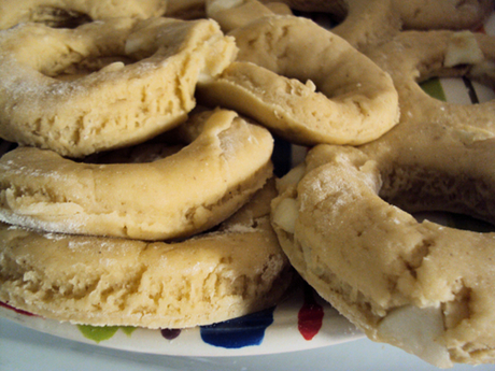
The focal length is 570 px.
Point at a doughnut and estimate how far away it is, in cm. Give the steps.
Pixel: (313, 101)
Edge pixels: (229, 65), (397, 112)
Size in pixels = sqrt((397 - 229)^2 + (112 - 65)^2) = 174 px
Real size: about 7.5 cm
Depth = focal length * real size / size in pixels = 570 * 7.5 / 174 = 24.6 cm
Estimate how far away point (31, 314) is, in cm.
21.1
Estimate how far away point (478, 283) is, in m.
0.181
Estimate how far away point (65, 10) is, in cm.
28.9
